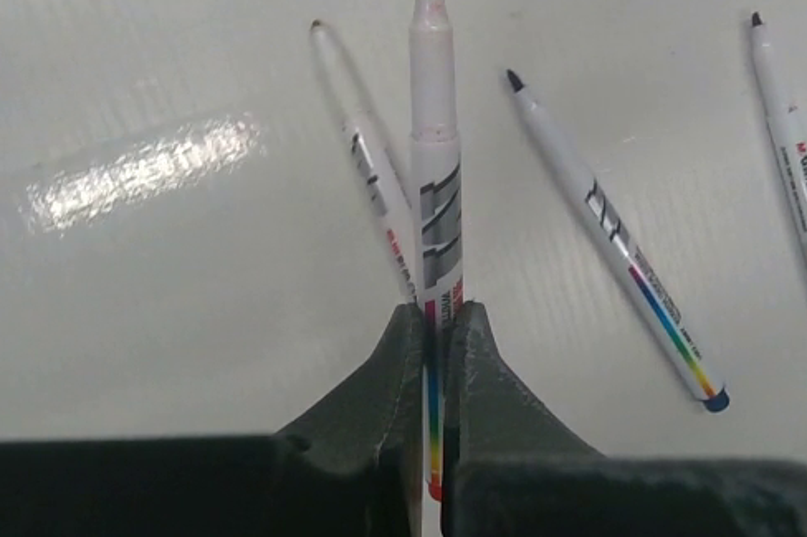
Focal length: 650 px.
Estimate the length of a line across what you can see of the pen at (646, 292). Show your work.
Real size ≈ 13.4 cm
Opposite edges: (508, 73), (721, 410)
Size in pixels = √((721 - 508)² + (410 - 73)²) = 399 px
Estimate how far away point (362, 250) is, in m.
0.195
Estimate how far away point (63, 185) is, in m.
0.177
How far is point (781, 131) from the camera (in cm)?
20.8
